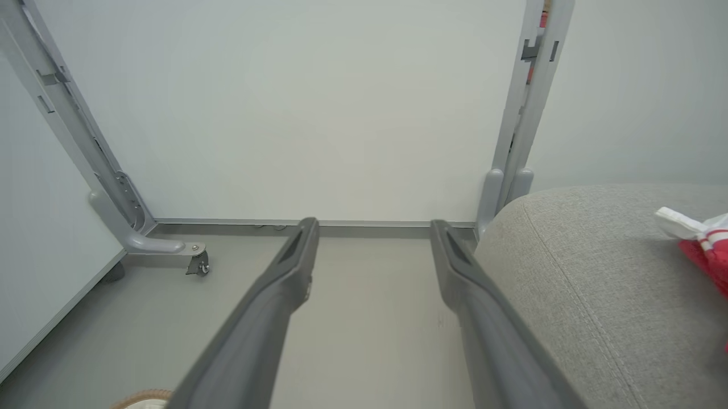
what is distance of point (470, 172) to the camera about 65.3 cm
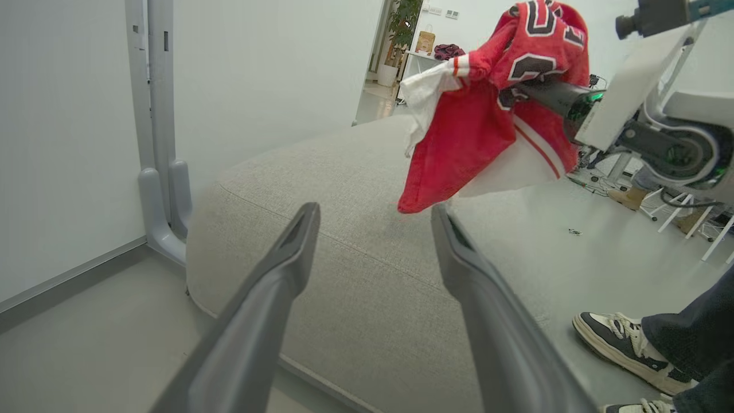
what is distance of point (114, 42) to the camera about 43.0 cm
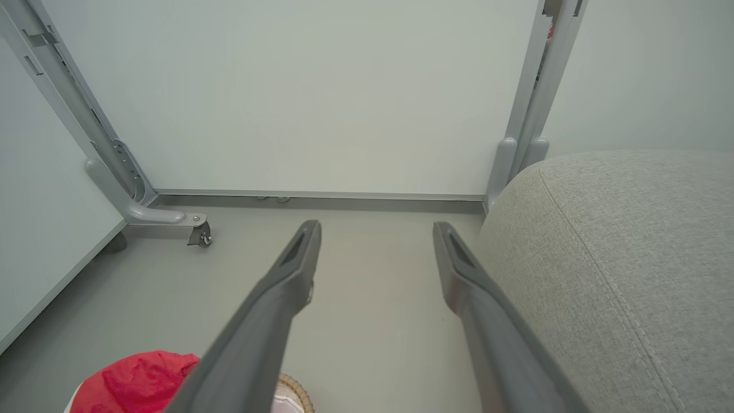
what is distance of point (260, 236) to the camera about 74.9 cm
